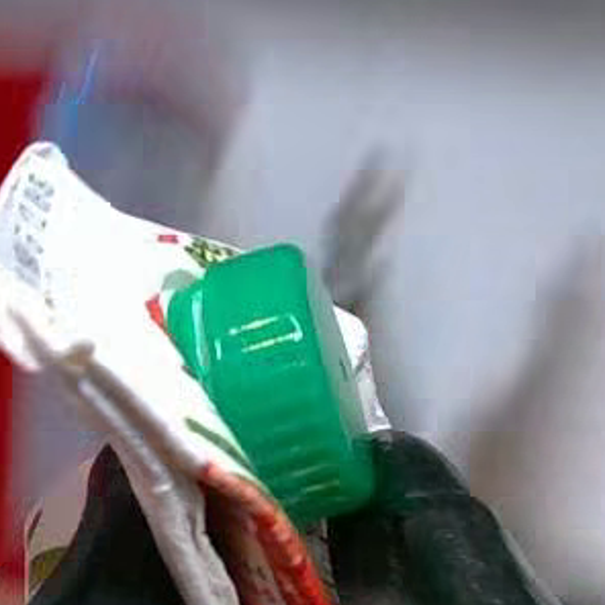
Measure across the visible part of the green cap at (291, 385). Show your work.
True span: about 2.6 cm
Edges: (219, 262), (361, 505)
Span in pixels = sqrt((361 - 219)^2 + (505 - 262)^2) = 281 px
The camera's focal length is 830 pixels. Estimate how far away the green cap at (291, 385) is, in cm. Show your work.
Depth = focal length * true span / span in pixels = 830 * 2.6 / 281 = 7.7 cm
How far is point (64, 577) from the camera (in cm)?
6.3
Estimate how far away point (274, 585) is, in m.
0.064
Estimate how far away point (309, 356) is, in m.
0.071
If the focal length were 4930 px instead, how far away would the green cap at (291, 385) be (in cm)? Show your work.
Depth = focal length * true span / span in pixels = 4930 * 2.6 / 281 = 45.6 cm
